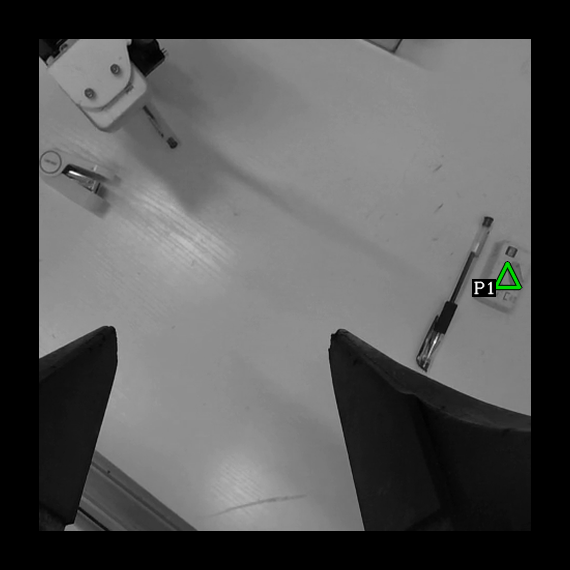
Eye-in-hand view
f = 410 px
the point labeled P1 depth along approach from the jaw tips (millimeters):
151
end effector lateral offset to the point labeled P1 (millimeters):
right by 239
